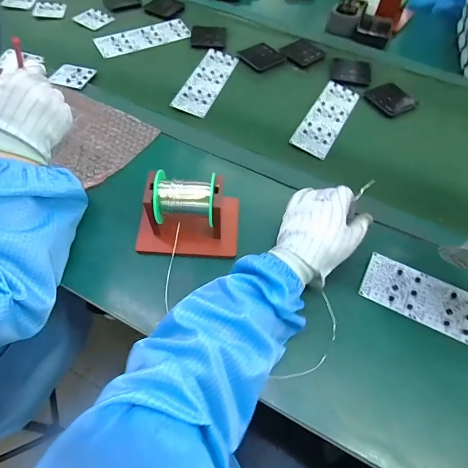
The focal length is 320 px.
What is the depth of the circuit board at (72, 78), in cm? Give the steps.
Edges: (49, 80), (96, 70)
Physical size ≈ 9.5 cm
Apparent size = sqrt((96 - 49)^2 + (80 - 70)^2) = 48 px
Depth = focal length * physical size / apparent size = 320 * 9.5 / 48 = 63.3 cm
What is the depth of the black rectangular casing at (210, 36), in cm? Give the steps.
Edges: (190, 36), (226, 39)
Physical size ≈ 8.4 cm
Apparent size = sqrt((226 - 190)^2 + (39 - 36)^2) = 36 px
Depth = focal length * physical size / apparent size = 320 * 8.4 / 36 = 74.7 cm
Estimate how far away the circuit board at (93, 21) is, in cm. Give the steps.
Edges: (72, 19), (114, 19)
Physical size ≈ 10.1 cm
Apparent size = 114 - 72 = 42 px
Depth = focal length * physical size / apparent size = 320 * 10.1 / 42 = 77.0 cm
